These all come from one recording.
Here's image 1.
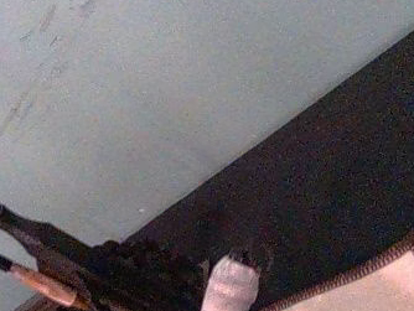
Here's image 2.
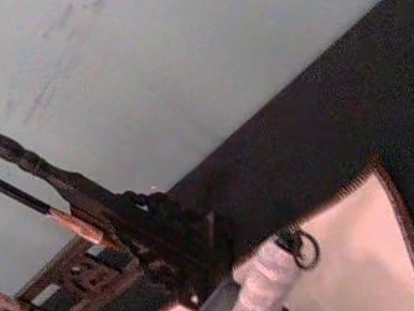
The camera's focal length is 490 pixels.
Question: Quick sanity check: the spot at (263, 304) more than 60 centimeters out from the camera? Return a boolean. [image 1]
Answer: False

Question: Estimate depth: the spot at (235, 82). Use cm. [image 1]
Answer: Approximately 37.1 centimeters

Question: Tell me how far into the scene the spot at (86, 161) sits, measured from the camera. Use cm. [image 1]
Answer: Approximately 43.1 centimeters

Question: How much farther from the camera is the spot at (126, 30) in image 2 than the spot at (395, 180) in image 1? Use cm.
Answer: 13.9 centimeters

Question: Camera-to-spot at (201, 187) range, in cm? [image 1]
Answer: Approximately 43.3 centimeters

